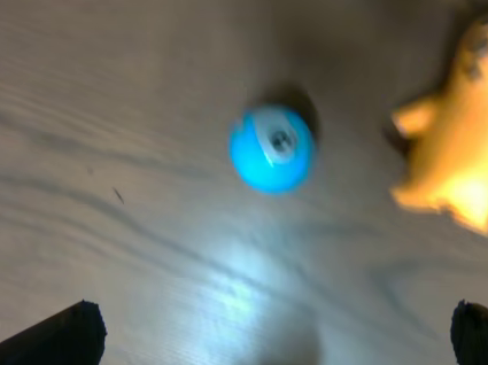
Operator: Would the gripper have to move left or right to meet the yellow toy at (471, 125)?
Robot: right
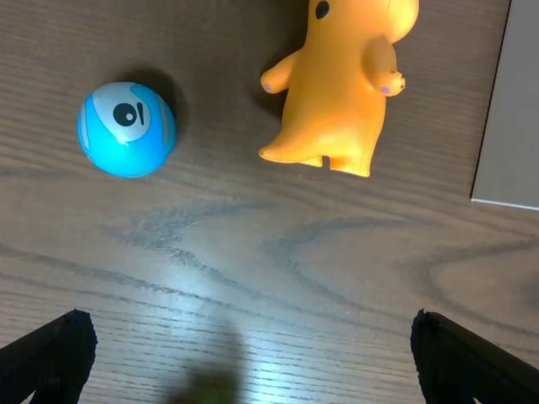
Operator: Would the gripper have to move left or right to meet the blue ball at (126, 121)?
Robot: left
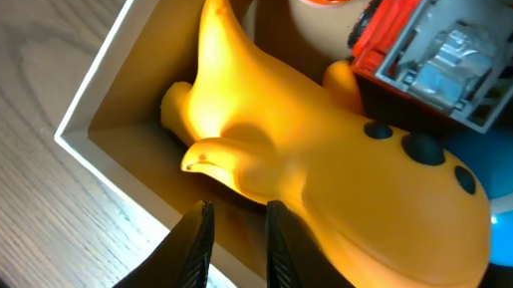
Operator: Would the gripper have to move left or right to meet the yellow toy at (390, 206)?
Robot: right
